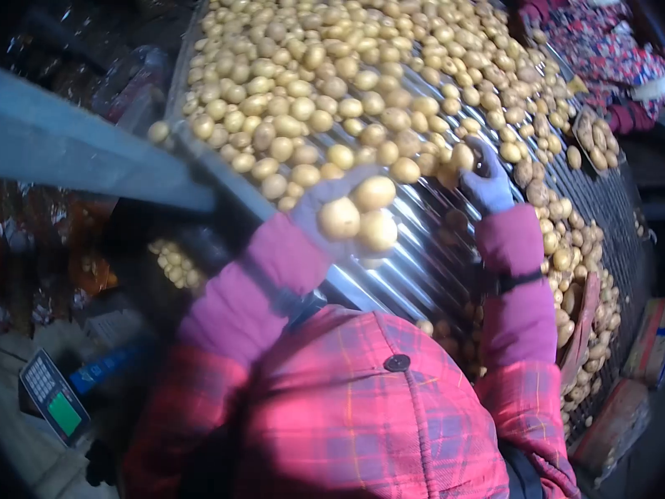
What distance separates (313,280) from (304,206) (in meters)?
0.087

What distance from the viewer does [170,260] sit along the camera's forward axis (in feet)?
2.302

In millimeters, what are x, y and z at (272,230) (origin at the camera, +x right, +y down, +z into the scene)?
(-67, -21, 278)

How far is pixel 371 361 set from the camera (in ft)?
0.630

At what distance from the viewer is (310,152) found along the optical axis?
396 mm

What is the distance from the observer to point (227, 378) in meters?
0.212

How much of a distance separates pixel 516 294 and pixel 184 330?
1.298 feet

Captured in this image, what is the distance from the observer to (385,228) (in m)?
0.288

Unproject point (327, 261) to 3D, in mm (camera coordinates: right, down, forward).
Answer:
(-6, 14, 301)

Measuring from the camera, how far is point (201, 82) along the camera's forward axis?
1.267 feet

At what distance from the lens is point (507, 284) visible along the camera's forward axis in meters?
0.263

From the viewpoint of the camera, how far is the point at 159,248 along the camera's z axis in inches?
27.95

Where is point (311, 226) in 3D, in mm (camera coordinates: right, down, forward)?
(-23, -25, 286)

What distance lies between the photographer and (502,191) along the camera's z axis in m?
0.276
